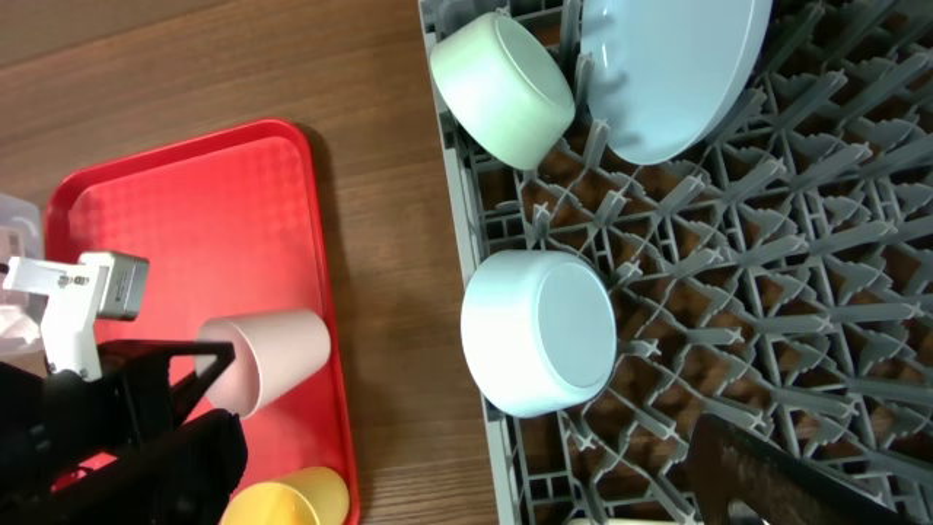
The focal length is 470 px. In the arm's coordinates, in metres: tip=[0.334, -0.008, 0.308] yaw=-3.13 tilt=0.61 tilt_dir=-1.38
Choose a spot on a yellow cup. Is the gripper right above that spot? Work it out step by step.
Yellow cup: pixel (280, 503)
Going straight down, the gripper lands at: (503, 374)
Offset right in the picture ~ -0.183 m
Offset up in the picture ~ -0.110 m
Picture right, in the arm's axes = (cos(yaw), sin(yaw)) = (cos(-3.13), sin(-3.13)) = (-1.000, -0.012)
Picture up, in the arm's axes = (-sin(yaw), cos(yaw)) = (0.012, -1.000)
Move = offset right * picture right + offset up * picture up = -0.183 * (-1.000, -0.012) + (-0.110) * (0.012, -1.000) = (0.182, 0.112) m
New position = tip + move = (0.334, -0.008) + (0.182, 0.112) = (0.516, 0.104) m
Length of the move = sqrt(0.182**2 + 0.112**2) = 0.214 m
Lined up (within 0.02 m)? 0.214 >= 0.02, so no
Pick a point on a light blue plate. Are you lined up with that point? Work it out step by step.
Light blue plate: pixel (675, 48)
Going straight down, the gripper lands at: (503, 374)
Offset right in the picture ~ 0.116 m
Offset up in the picture ~ 0.213 m
Picture right, in the arm's axes = (cos(yaw), sin(yaw)) = (cos(-3.13), sin(-3.13)) = (-1.000, -0.012)
Picture up, in the arm's axes = (-sin(yaw), cos(yaw)) = (0.012, -1.000)
Move = offset right * picture right + offset up * picture up = 0.116 * (-1.000, -0.012) + 0.213 * (0.012, -1.000) = (-0.113, -0.214) m
New position = tip + move = (0.334, -0.008) + (-0.113, -0.214) = (0.221, -0.222) m
Length of the move = sqrt((-0.113)**2 + (-0.214)**2) = 0.242 m
Lined up (within 0.02 m)? 0.242 >= 0.02, so no
